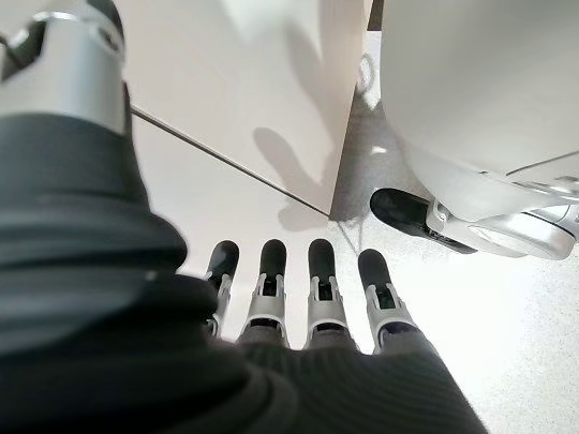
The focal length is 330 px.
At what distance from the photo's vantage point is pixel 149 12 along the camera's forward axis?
145mm

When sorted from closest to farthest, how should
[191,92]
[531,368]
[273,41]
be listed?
[191,92] → [273,41] → [531,368]

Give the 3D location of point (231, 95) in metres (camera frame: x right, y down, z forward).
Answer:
(-0.039, -0.082, 0.221)

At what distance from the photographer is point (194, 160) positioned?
0.200 meters

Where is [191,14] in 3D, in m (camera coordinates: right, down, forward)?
(-0.051, -0.107, 0.170)

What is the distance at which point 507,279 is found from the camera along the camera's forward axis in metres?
0.548

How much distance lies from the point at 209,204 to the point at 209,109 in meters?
0.062

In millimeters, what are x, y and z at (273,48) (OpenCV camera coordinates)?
(-12, -136, 262)

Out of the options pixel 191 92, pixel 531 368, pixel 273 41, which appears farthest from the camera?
pixel 531 368

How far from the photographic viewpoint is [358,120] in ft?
1.993

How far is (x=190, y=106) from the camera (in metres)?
0.185

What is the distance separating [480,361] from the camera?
54.5cm

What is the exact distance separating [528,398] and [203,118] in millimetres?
606

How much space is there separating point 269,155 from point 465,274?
0.421m

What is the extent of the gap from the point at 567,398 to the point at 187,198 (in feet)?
2.015

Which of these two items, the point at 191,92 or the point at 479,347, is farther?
the point at 479,347

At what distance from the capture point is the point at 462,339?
0.551m

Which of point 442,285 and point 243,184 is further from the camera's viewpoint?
point 442,285

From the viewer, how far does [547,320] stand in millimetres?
534

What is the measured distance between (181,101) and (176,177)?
1.65 inches

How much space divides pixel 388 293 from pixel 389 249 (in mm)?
483

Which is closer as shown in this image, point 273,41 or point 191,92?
point 191,92

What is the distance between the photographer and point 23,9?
10.3 centimetres
